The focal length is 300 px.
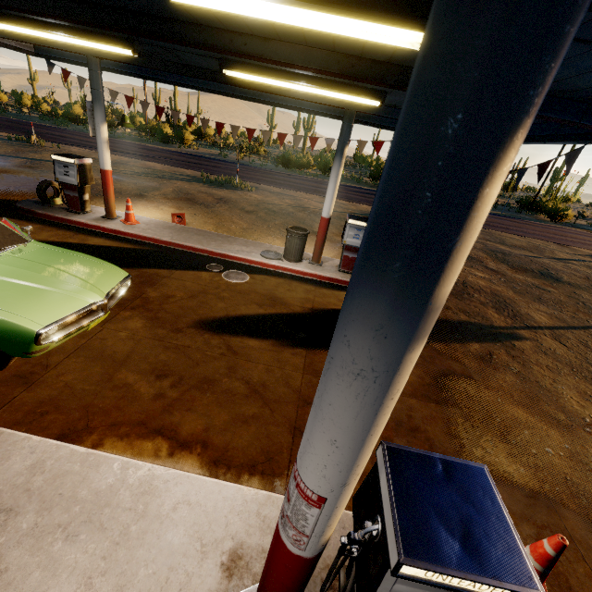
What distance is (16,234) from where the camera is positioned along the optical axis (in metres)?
4.81

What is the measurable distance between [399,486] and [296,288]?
19.7 feet

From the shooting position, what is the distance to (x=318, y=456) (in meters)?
1.12

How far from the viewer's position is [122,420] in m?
3.57

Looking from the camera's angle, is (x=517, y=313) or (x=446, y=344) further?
(x=517, y=313)

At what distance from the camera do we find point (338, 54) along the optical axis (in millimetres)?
3562

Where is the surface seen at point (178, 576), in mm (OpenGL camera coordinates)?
(-920, -2190, -2309)

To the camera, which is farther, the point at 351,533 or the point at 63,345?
the point at 63,345

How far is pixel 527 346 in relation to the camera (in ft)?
22.9

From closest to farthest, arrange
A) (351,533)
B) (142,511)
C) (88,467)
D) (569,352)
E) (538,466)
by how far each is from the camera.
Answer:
1. (351,533)
2. (142,511)
3. (88,467)
4. (538,466)
5. (569,352)

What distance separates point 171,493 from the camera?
9.19 feet

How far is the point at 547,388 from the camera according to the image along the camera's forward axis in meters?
5.73

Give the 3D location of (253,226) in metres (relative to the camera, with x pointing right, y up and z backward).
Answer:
(-1.60, 2.66, -11.27)

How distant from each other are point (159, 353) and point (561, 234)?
26612 millimetres

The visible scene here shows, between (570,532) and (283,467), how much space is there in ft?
11.0

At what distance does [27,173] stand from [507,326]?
58.9ft

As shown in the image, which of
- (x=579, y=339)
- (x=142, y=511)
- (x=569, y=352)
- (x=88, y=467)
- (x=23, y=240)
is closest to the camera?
(x=142, y=511)

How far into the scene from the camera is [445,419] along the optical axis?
15.1ft

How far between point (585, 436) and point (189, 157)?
2628cm

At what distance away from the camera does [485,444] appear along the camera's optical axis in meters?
4.34

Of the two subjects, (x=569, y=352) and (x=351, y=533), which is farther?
(x=569, y=352)

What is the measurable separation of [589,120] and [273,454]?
5.52 m

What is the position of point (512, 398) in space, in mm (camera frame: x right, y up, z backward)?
(3916, -1845, -5344)
